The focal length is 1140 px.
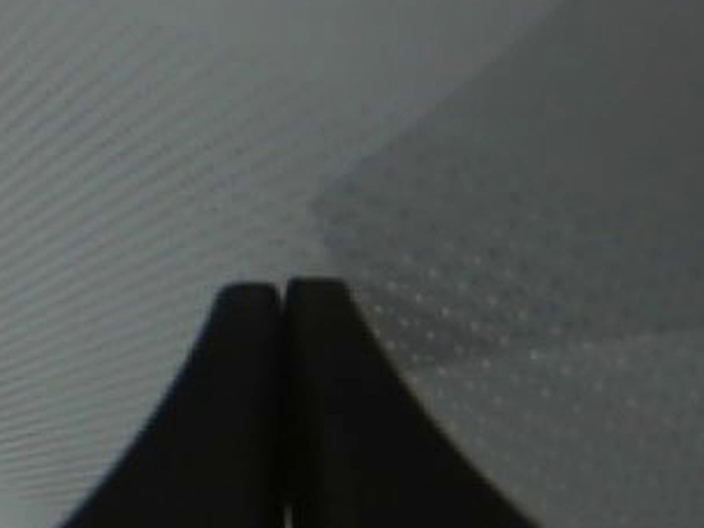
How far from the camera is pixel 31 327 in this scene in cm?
19.0

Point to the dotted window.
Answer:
(126,110)

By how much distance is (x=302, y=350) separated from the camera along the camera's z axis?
4.06 inches

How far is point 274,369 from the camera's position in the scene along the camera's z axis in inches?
3.99

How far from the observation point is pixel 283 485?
0.107 m

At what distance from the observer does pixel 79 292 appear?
0.172m

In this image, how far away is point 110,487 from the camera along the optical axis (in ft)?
0.274

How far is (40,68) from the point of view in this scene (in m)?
0.143

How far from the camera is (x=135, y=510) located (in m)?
0.080
